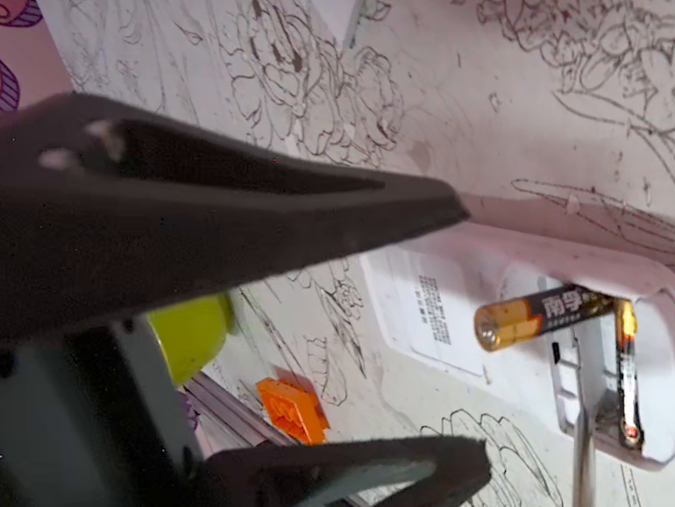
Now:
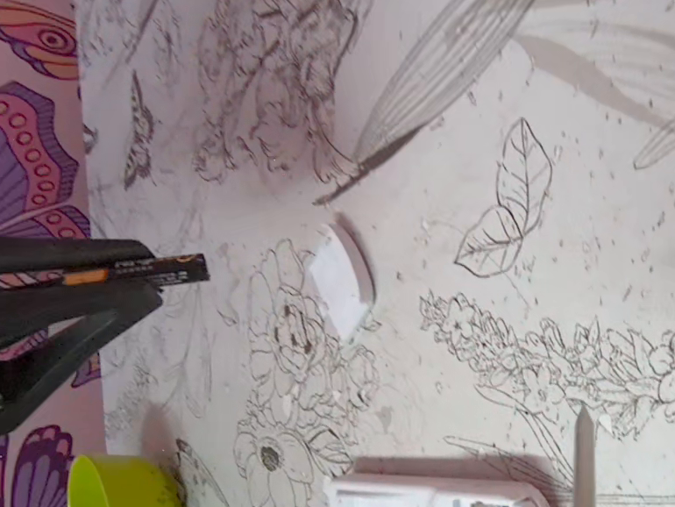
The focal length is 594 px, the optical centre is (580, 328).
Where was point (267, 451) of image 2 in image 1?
hidden
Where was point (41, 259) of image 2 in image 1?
moved
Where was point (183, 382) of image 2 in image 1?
hidden
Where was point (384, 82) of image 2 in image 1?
out of view
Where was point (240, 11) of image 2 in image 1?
out of view
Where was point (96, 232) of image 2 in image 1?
out of view
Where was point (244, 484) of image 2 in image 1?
hidden
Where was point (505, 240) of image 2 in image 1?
out of view
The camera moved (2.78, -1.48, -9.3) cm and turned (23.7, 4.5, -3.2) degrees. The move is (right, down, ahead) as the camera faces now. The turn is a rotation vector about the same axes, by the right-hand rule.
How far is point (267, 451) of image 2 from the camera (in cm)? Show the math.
In image 1: hidden, so can't triangulate
Depth by eye: about 37.6 cm
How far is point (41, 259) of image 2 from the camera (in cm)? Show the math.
In image 1: it moved, so can't triangulate
Depth by eye: about 20.0 cm
